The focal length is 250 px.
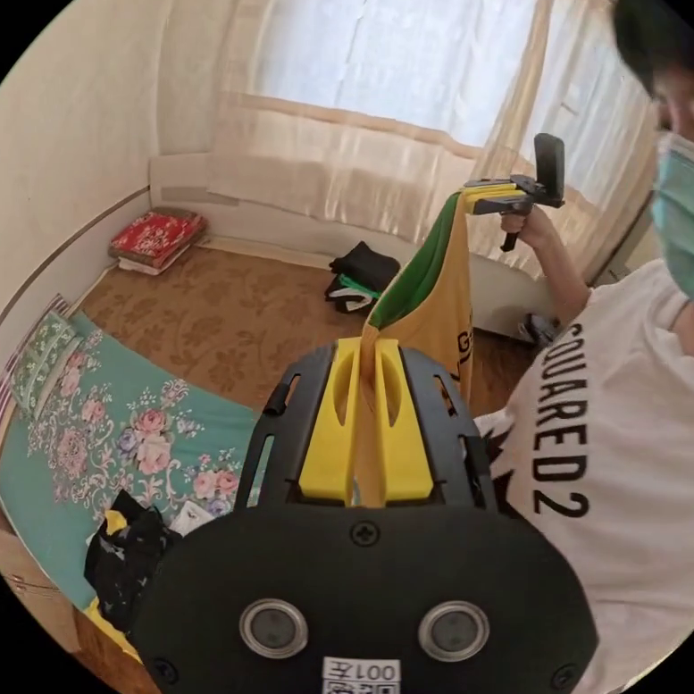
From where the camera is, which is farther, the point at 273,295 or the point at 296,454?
the point at 273,295

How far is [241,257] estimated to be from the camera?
1456 millimetres

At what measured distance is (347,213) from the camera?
4.381 ft

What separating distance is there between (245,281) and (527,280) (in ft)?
6.244

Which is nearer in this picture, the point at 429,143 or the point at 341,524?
the point at 341,524

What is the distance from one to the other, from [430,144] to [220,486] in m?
1.762

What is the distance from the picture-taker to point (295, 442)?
75 millimetres

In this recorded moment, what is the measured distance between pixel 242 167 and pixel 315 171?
0.479m

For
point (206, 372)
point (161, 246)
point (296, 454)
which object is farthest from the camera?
point (161, 246)

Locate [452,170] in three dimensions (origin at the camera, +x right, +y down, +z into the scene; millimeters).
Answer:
(551, -965, 1075)

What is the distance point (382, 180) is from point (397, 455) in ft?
4.830

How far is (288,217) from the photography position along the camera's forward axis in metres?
1.408

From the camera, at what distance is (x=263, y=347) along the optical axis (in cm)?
108.2

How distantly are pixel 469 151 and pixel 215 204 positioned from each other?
160.0 centimetres

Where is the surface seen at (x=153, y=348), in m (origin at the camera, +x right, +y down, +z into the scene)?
(-0.908, 0.013, 0.979)

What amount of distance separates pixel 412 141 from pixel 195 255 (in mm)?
1467

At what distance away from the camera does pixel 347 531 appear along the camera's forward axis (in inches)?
1.90

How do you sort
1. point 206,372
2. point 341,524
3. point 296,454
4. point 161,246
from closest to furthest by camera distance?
point 341,524 < point 296,454 < point 206,372 < point 161,246

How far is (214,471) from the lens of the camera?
2.386ft

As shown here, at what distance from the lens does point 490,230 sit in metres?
1.251

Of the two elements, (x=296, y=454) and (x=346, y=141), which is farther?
(x=346, y=141)

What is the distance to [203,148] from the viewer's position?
1.186 meters

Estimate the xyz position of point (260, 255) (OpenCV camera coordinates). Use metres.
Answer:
(-0.557, -0.569, 1.480)
